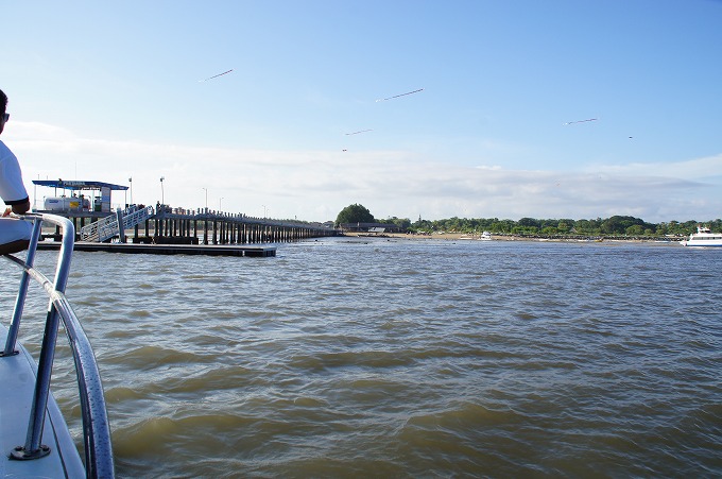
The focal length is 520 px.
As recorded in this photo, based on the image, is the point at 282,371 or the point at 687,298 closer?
the point at 282,371

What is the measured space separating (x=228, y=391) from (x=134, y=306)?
20.6ft

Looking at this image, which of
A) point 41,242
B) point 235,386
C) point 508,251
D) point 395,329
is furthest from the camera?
point 508,251

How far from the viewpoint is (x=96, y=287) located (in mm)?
14094

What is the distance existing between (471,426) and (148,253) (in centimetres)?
2862

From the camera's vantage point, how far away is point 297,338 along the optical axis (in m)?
8.40

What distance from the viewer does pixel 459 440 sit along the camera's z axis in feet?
15.7

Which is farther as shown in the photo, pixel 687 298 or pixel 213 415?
pixel 687 298

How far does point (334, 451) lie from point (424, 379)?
2.25m

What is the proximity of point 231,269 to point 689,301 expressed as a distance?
16.4m

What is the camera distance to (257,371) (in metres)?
6.59

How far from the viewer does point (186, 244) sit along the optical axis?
115 ft

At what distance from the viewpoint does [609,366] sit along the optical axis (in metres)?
7.29

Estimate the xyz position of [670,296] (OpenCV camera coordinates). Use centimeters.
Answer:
(954, 177, 1608)

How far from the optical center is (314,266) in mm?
26469

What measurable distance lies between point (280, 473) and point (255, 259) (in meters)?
26.0

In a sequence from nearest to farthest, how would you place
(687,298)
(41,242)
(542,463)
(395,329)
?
(542,463) < (395,329) < (687,298) < (41,242)

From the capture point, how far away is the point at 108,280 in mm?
15758

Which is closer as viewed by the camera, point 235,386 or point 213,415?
point 213,415

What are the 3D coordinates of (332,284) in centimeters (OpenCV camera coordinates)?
(-93, 147, 1720)

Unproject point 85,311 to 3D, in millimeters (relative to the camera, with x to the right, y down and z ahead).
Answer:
(-5333, 1397, 10094)

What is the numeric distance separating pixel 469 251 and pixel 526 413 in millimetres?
53202

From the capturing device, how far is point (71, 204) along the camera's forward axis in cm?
3519
